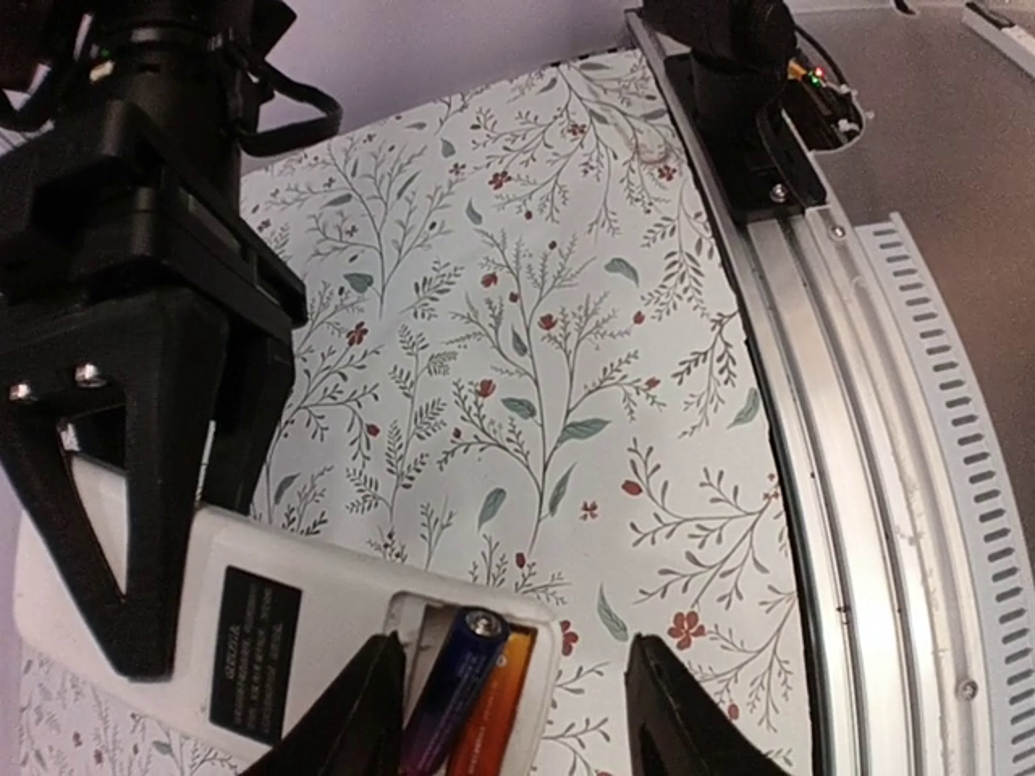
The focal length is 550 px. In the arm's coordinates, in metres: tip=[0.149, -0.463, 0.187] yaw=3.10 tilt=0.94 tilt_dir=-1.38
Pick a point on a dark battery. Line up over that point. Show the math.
Dark battery: pixel (479, 634)
Spot straight below the gripper: (514, 665)
Offset right in the image ≈ -0.004 m
Offset up in the image ≈ 0.006 m
Image right, in the arm's axes = (cos(yaw), sin(yaw)) = (cos(3.10), sin(3.10)) = (-0.999, 0.042)
Image up, in the arm's axes = (-sin(yaw), cos(yaw)) = (-0.042, -0.999)
Move = offset right × image right + offset up × image up = -0.004 × (-0.999, 0.042) + 0.006 × (-0.042, -0.999) = (0.004, -0.006) m
Target = tip + move = (0.149, -0.463) + (0.004, -0.006) = (0.153, -0.469) m
Distance to move = √(0.004² + (-0.006)²) = 0.007 m
Lined up before the move (within 0.02 m)? 0.007 < 0.02, so yes
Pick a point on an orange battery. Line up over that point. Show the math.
Orange battery: pixel (479, 750)
Spot straight below the gripper: (514, 665)
Offset right in the image ≈ -0.006 m
Offset up in the image ≈ -0.017 m
Image right, in the arm's axes = (cos(yaw), sin(yaw)) = (cos(3.10), sin(3.10)) = (-0.999, 0.042)
Image up, in the arm's axes = (-sin(yaw), cos(yaw)) = (-0.042, -0.999)
Move = offset right × image right + offset up × image up = -0.006 × (-0.999, 0.042) + (-0.017) × (-0.042, -0.999) = (0.007, 0.017) m
Target = tip + move = (0.149, -0.463) + (0.007, 0.017) = (0.156, -0.446) m
Distance to move = √(0.007² + 0.017²) = 0.018 m
Lined up before the move (within 0.02 m)? 0.018 < 0.02, so yes
